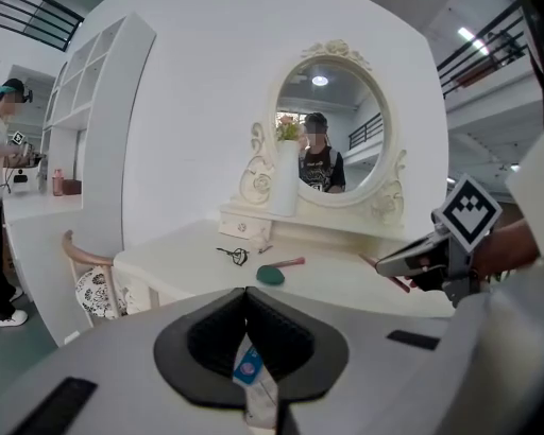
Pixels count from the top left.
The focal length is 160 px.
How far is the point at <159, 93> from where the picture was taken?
56.1 centimetres

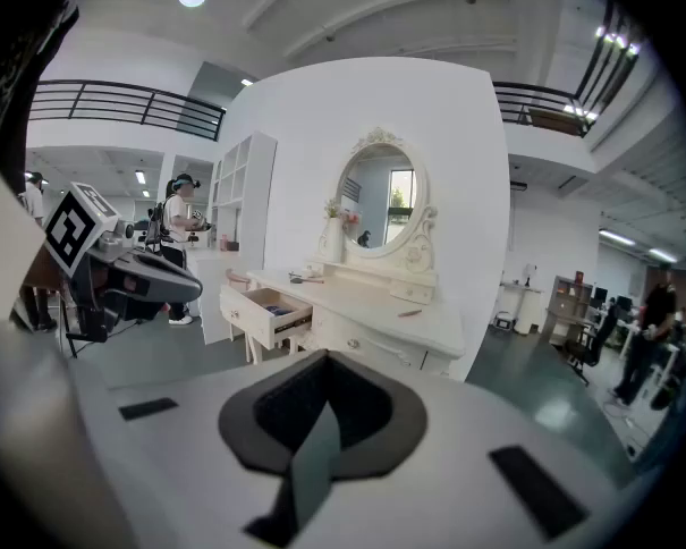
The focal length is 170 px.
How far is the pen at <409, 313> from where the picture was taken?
53.7 centimetres

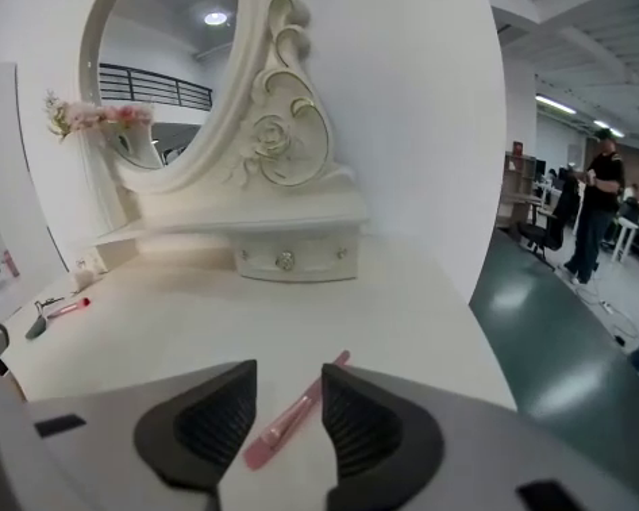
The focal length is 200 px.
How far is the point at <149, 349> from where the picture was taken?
16.4 centimetres

